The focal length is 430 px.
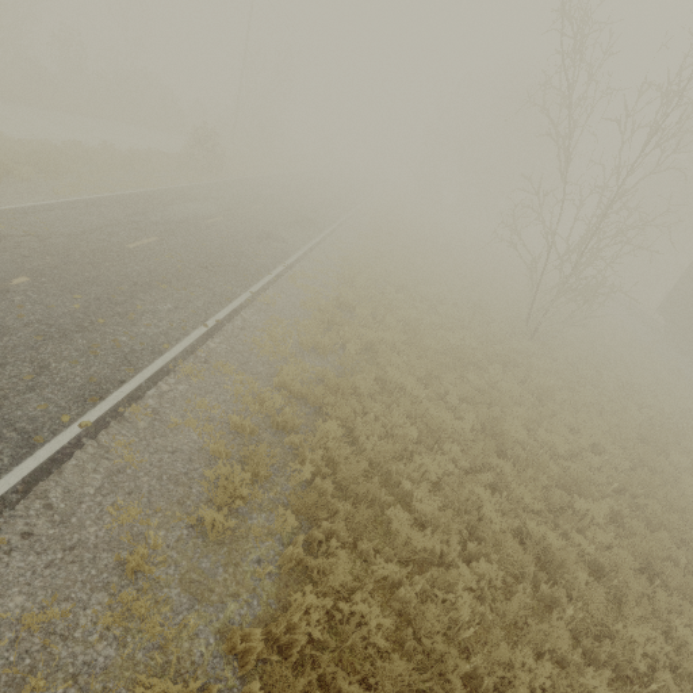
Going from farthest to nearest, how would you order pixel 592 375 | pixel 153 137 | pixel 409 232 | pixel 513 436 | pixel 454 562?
pixel 153 137 → pixel 409 232 → pixel 592 375 → pixel 513 436 → pixel 454 562

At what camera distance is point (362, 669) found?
496cm

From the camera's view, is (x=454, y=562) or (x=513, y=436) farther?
(x=513, y=436)

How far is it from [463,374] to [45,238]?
39.1ft

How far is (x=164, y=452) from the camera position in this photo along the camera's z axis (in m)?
6.55

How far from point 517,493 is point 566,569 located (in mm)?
1458

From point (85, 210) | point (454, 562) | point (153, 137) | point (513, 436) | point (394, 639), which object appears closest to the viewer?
point (394, 639)

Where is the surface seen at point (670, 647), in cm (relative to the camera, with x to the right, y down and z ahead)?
(464, 433, 626)

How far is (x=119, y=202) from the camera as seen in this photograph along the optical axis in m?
15.7

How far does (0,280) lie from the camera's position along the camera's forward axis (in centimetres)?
856

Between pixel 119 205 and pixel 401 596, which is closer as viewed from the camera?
pixel 401 596

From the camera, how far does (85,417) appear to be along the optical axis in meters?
6.40

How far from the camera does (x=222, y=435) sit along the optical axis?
734 centimetres

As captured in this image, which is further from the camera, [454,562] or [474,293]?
[474,293]

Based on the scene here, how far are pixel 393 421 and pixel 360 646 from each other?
4.72 metres

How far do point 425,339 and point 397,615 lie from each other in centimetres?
903

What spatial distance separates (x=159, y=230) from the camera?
46.7 feet

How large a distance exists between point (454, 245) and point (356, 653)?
31.3 meters

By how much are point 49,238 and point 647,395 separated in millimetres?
20705

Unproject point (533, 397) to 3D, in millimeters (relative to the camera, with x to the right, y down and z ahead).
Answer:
(5650, 1572, 13394)

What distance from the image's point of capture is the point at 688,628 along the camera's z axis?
6.56 m

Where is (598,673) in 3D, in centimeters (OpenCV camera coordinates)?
(328, 428, 563)
